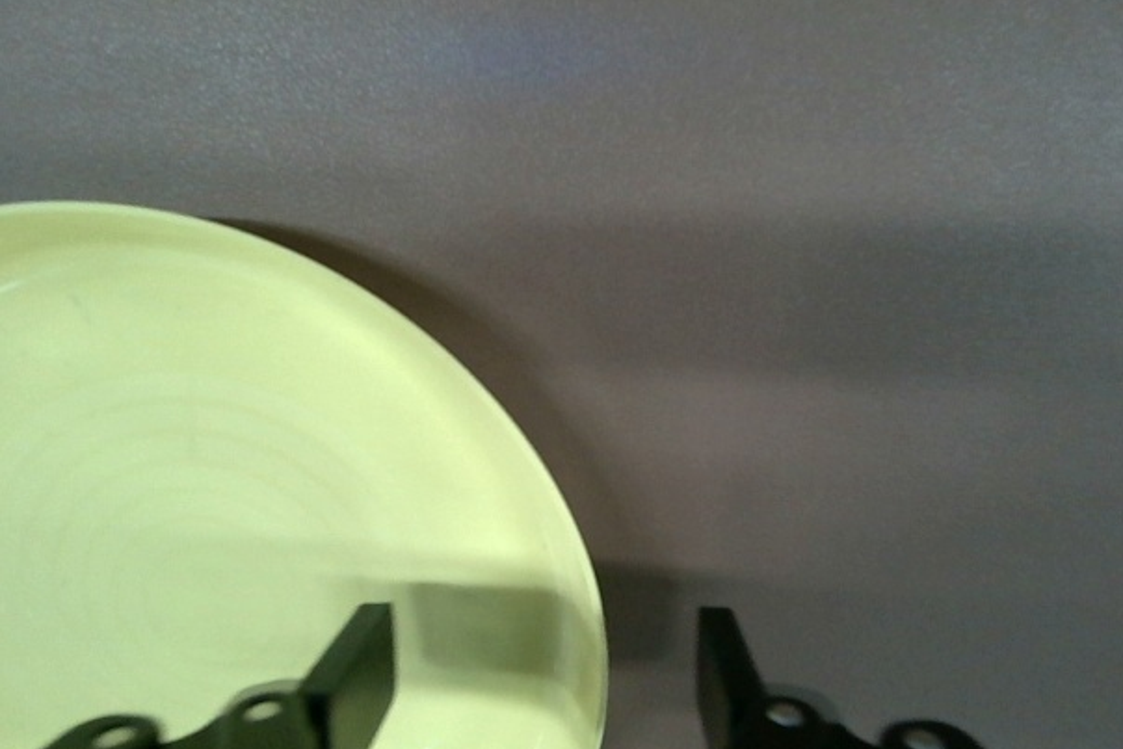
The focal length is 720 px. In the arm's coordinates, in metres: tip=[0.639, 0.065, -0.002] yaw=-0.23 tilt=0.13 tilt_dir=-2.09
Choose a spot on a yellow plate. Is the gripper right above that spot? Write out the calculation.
Yellow plate: pixel (246, 454)
Spot straight below the gripper: (552, 640)
Offset right in the image ≈ -0.062 m
Offset up in the image ≈ 0.047 m
Image right, in the arm's axes = (cos(yaw), sin(yaw)) = (cos(-0.23), sin(-0.23)) = (0.974, -0.228)
Image up, in the arm's axes = (-sin(yaw), cos(yaw)) = (0.228, 0.974)
Move = offset right * image right + offset up * image up = -0.062 * (0.974, -0.228) + 0.047 * (0.228, 0.974) = (-0.050, 0.060) m
Goal = tip + move = (0.639, 0.065) + (-0.050, 0.060) = (0.589, 0.125) m
Length of the move = sqrt((-0.050)^2 + 0.060^2) = 0.078 m
Lined up (within 0.02 m)? 0.078 >= 0.02, so no
